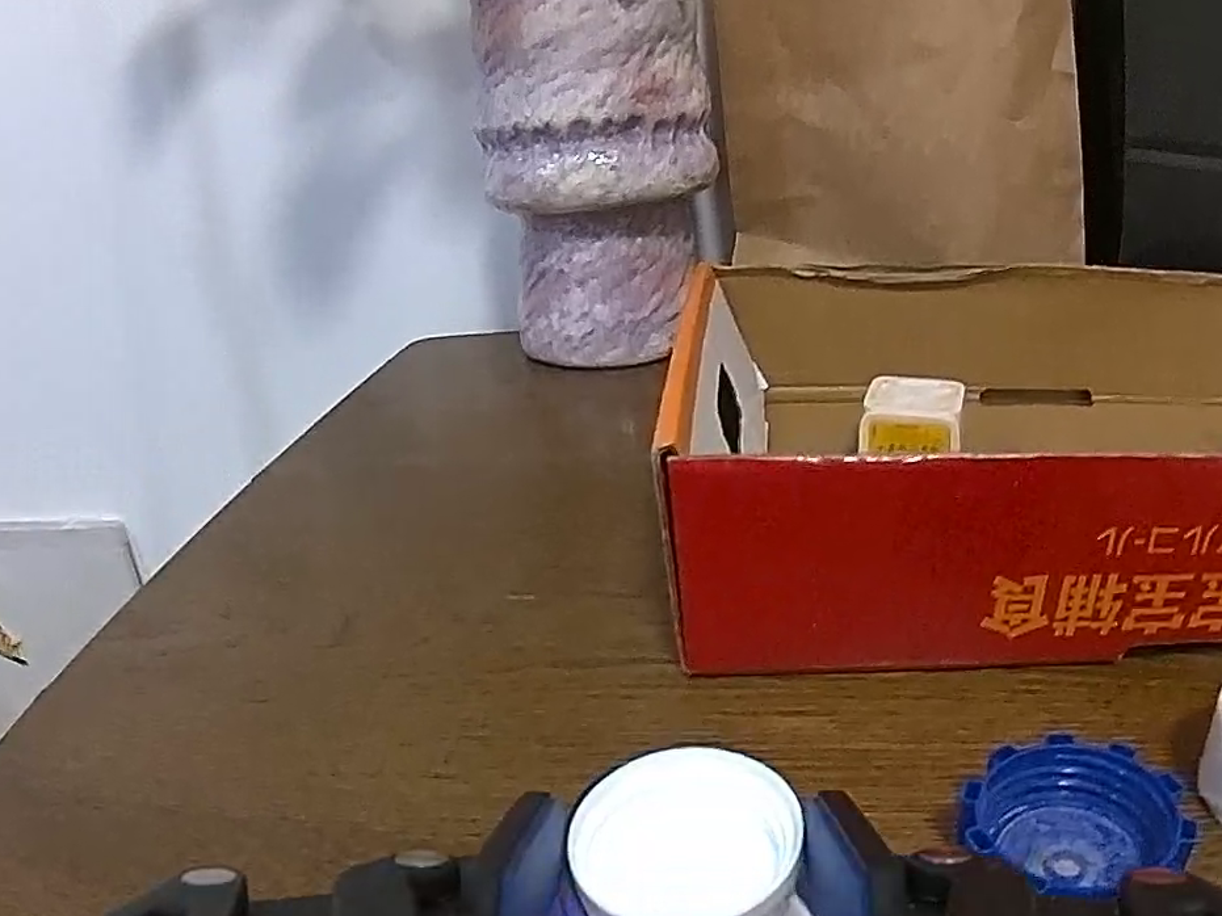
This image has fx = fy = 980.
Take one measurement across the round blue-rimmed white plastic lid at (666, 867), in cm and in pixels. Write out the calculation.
Real size ≈ 3.6 cm
Edges: (585, 908), (798, 801)
Size in pixels = √((798 - 585)² + (908 - 801)²) = 238 px
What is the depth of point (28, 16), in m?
0.575
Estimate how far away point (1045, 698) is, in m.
0.272
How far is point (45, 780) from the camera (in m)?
0.264
